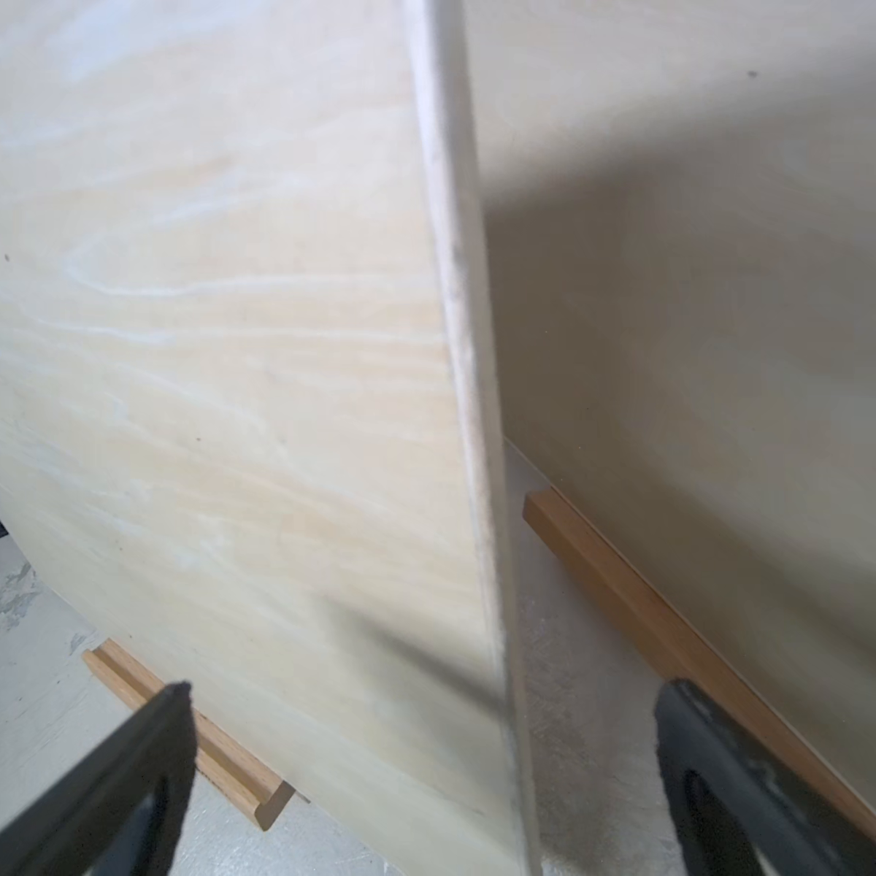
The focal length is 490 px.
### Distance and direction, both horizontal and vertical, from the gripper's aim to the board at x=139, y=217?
2.0 in to the left, 3.2 in up.

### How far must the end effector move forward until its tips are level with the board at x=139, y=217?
1.2 in.

